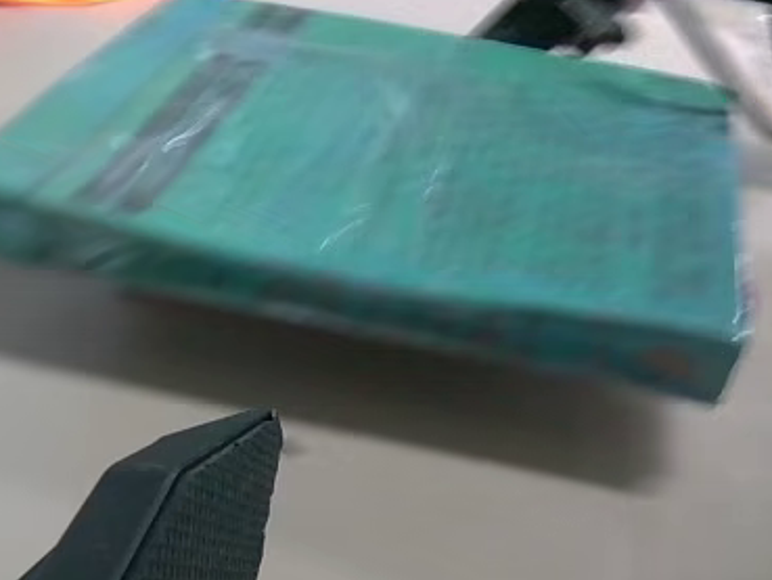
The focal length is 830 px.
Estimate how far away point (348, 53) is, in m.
0.33
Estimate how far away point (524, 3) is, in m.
0.37
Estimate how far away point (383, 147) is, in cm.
27.5
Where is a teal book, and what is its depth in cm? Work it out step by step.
Position in the image: (419, 187)
Opposite edges: (26, 110), (737, 247)
Size in the image = sqrt((737 - 26)**2 + (247 - 110)**2) = 724 px
Real size ~ 23.1 cm
Depth = focal length * real size / size in the image = 830 * 23.1 / 724 = 26.5 cm
